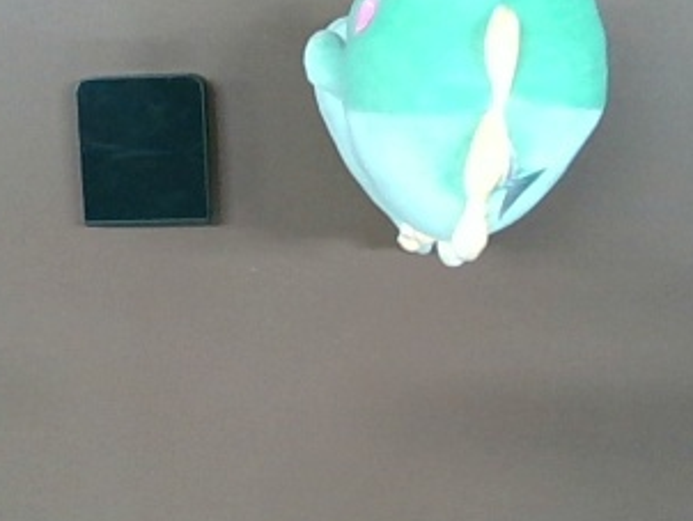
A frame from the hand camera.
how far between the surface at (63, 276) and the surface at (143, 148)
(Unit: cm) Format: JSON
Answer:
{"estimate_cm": 9.4}
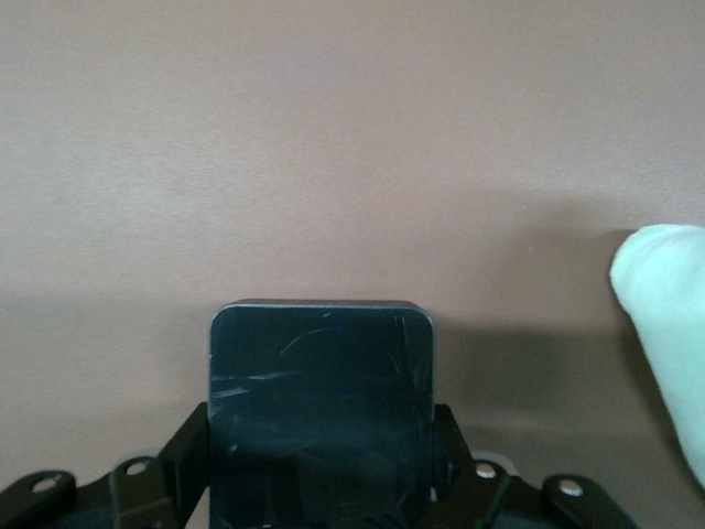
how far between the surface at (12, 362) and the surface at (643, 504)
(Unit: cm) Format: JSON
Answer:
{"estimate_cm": 25.7}
